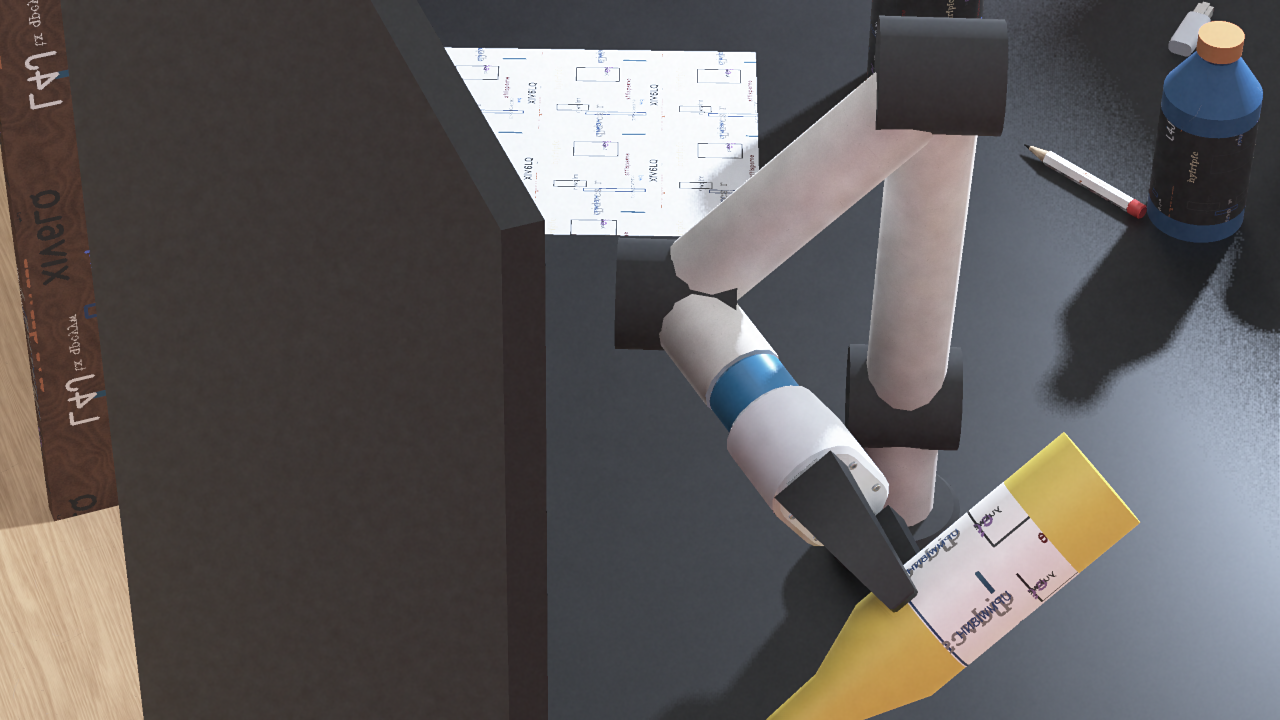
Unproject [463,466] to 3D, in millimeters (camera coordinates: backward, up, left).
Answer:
(-1685, -51, 84)

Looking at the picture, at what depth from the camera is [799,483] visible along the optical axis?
181.6cm

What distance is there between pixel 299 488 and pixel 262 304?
0.370 ft

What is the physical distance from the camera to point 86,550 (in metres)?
3.26

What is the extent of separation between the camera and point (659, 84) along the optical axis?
252.6cm

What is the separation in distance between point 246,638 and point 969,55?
79.8cm

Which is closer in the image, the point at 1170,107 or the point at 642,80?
the point at 1170,107

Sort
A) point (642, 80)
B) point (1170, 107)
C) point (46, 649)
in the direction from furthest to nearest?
point (46, 649)
point (642, 80)
point (1170, 107)

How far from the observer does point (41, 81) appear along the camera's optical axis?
2.97 metres

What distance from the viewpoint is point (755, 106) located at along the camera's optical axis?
98.72 inches

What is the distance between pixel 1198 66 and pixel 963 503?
352mm

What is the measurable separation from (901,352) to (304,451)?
1.144 ft

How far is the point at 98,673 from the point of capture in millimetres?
3140

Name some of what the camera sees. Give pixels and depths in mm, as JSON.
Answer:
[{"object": "bottle", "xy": [1205, 140], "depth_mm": 2344}]

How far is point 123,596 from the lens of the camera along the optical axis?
10.539 feet

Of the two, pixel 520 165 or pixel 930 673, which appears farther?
pixel 520 165

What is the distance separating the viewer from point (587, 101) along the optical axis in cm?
250.9

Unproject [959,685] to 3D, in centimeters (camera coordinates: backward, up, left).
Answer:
(-208.9, -19.1, -18.8)
